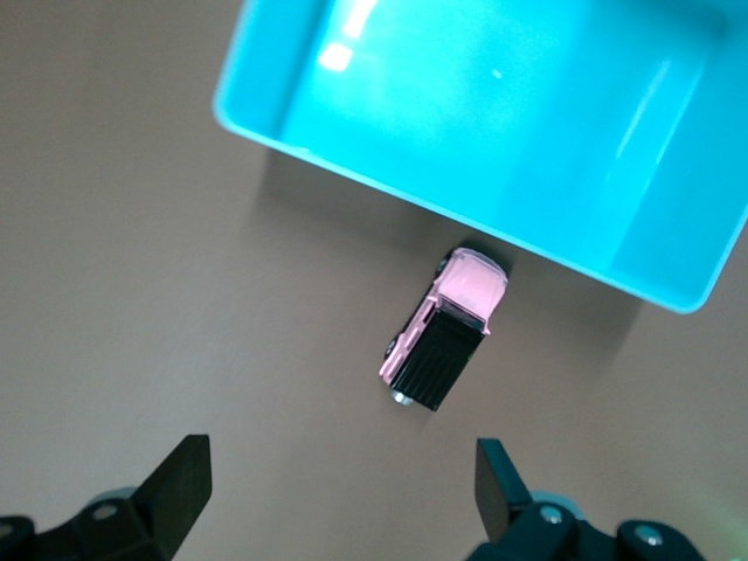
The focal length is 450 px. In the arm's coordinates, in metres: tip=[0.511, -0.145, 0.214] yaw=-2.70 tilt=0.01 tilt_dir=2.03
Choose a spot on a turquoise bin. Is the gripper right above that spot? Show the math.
Turquoise bin: at (575, 129)
Going straight down, the gripper lands at: (361, 317)
Gap right in the picture ≈ 0.179 m
Gap up in the picture ≈ 0.156 m
Picture right, in the arm's axes = (cos(yaw), sin(yaw)) = (cos(-2.70), sin(-2.70)) = (-0.904, -0.427)
Picture up, in the arm's axes = (-sin(yaw), cos(yaw)) = (0.427, -0.904)
Move = gap right × picture right + gap up × picture up = 0.179 × (-0.904, -0.427) + 0.156 × (0.427, -0.904) = (-0.095, -0.217) m
Goal = tip + move = (0.511, -0.145) + (-0.095, -0.217) = (0.416, -0.362) m
Length of the move = √((-0.095)² + (-0.217)²) = 0.237 m
Lined up (within 0.02 m)? 0.237 ≥ 0.02, so no
